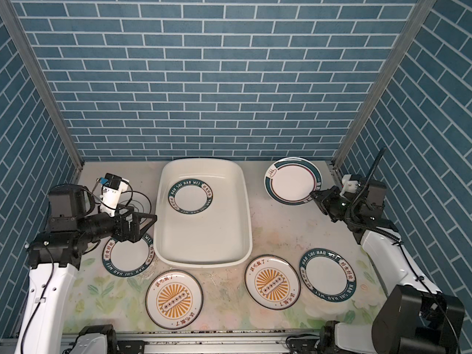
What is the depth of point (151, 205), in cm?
106.3
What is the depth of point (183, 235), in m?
0.998
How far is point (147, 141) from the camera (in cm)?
119.3
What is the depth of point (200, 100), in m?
1.030
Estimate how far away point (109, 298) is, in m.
0.858
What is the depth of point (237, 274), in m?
0.902
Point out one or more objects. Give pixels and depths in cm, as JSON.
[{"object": "white plastic bin", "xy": [220, 236], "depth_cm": 99.4}]
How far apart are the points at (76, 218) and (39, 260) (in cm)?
9.6
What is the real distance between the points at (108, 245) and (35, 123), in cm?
50.0
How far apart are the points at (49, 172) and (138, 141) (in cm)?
36.9
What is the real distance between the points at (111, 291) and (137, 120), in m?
0.653
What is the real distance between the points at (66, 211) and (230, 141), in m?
0.816
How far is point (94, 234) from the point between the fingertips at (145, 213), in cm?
15.2
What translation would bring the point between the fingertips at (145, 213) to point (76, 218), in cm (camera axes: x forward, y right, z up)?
-17.2, -10.1, 0.7
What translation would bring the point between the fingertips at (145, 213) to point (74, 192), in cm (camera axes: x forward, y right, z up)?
-16.2, -10.8, 5.8
